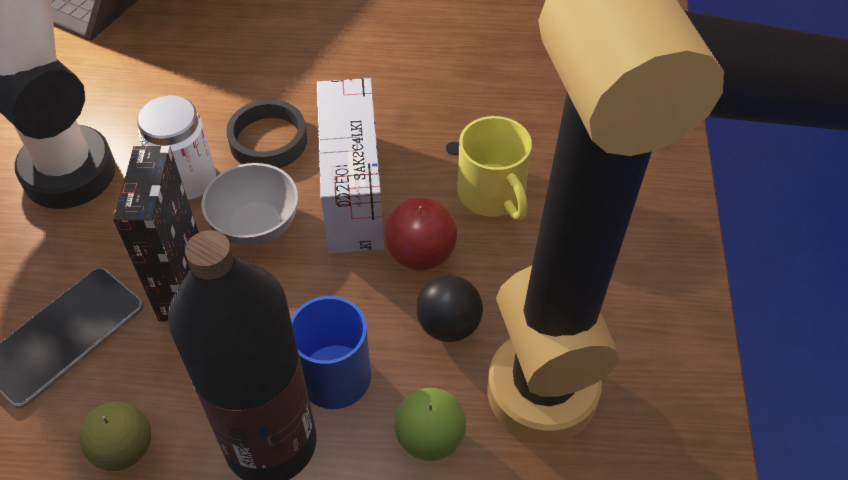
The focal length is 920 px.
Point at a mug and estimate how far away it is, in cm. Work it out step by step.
Position in the image: (497, 151)
Endpoints: (490, 215), (497, 116)
Apparent size = √((497 - 490)² + (215 - 116)²) = 99 px
True size ≈ 11.0 cm
Depth = focal length × true size / apparent size = 920 × 11.0 / 99 = 102.2 cm
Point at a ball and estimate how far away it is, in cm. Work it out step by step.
Position in the image: (449, 308)
Endpoints: (416, 308), (482, 308)
Apparent size = 482 - 416 = 66 px
True size ≈ 6.5 cm
Depth = focal length × true size / apparent size = 920 × 6.5 / 66 = 90.6 cm
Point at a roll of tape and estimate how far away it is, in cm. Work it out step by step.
Position in the image: (261, 113)
Endpoints: (226, 133), (306, 133)
Apparent size = 306 - 226 = 80 px
True size ≈ 9.3 cm
Depth = focal length × true size / apparent size = 920 × 9.3 / 80 = 107.0 cm
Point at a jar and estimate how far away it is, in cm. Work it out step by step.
Position in the image: (183, 139)
Endpoints: (155, 99), (202, 194)
Apparent size = √((202 - 155)² + (194 - 99)²) = 106 px
True size ≈ 11.8 cm
Depth = focal length × true size / apparent size = 920 × 11.8 / 106 = 102.4 cm
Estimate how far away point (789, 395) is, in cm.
162.2
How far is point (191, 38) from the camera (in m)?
1.211
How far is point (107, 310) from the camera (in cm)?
95.2
